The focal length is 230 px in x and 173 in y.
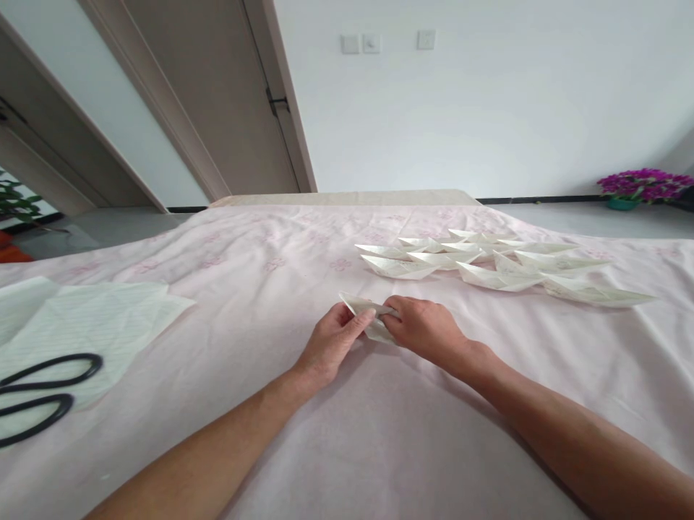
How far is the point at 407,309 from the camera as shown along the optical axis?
0.886 ft

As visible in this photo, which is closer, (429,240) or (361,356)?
(361,356)

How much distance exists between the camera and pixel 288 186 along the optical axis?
1982 mm

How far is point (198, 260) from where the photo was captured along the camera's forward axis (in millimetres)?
576

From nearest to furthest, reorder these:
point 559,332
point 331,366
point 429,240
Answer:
point 331,366, point 559,332, point 429,240

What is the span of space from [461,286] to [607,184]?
2.31m

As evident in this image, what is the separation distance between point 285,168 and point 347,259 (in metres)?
1.74

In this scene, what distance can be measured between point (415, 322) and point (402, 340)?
0.132ft

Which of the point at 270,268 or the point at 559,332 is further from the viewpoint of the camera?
the point at 270,268

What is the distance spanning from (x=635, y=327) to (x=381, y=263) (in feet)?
1.39

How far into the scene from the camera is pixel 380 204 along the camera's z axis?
79.1 centimetres

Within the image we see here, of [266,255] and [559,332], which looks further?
[266,255]

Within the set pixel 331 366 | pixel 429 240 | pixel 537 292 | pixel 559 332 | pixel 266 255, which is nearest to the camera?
pixel 331 366

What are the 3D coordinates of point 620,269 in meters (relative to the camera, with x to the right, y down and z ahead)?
(0.565, 0.026, 0.402)

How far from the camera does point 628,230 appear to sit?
1646 mm

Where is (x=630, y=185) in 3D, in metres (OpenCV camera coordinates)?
(2.033, -0.708, 1.375)

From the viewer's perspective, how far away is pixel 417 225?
63.3cm

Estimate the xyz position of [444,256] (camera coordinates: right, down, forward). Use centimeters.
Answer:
(19.8, -1.0, 43.6)

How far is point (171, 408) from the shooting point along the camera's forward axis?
0.30 metres

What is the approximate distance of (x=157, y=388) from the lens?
321 mm

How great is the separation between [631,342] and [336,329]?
423mm

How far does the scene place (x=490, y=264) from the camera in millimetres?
463

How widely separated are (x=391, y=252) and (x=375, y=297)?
0.447 feet
